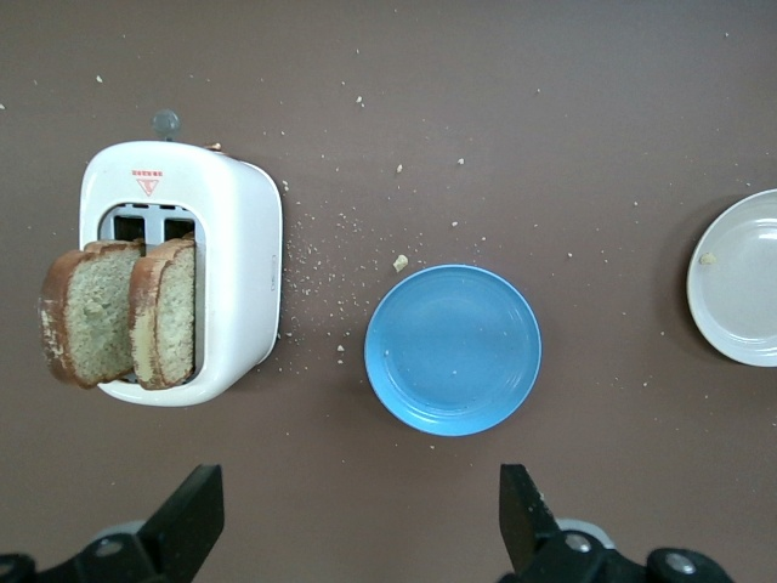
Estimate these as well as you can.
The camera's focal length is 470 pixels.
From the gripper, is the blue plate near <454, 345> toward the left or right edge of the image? right
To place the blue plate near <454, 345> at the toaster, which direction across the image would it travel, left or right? left
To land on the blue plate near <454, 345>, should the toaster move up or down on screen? down
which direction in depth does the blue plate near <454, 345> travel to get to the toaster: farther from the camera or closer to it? closer
